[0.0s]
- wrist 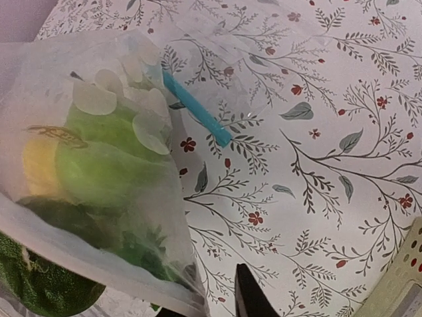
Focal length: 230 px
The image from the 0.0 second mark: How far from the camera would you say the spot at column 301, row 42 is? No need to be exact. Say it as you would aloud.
two hundred nineteen millimetres
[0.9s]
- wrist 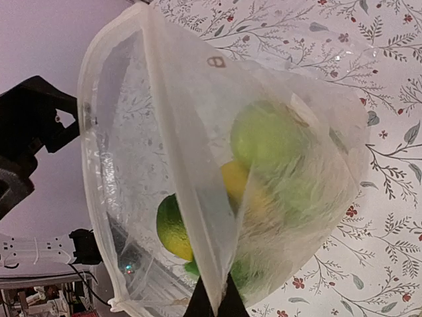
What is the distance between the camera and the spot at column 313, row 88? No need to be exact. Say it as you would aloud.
two hundred seventy-eight millimetres
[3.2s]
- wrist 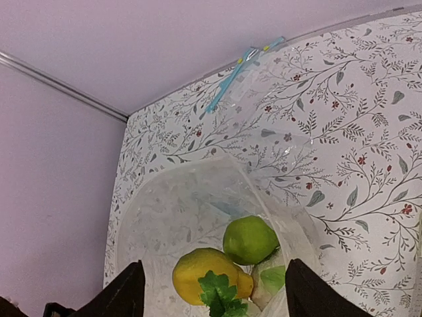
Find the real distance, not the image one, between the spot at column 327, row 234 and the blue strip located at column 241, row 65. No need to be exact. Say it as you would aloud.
four hundred twenty-seven millimetres
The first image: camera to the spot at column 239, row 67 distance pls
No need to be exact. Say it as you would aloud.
two hundred thirty-eight millimetres
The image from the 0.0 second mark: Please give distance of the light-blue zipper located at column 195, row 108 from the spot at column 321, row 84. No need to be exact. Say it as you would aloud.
one hundred forty millimetres
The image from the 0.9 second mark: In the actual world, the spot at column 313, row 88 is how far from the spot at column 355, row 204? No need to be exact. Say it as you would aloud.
one hundred sixty-two millimetres
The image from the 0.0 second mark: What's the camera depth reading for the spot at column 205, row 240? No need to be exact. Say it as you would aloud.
two hundred twenty-eight millimetres
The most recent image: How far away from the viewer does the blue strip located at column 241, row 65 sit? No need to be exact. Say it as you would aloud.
five hundred thirty millimetres
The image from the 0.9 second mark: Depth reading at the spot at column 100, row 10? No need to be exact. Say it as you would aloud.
five hundred sixty-eight millimetres
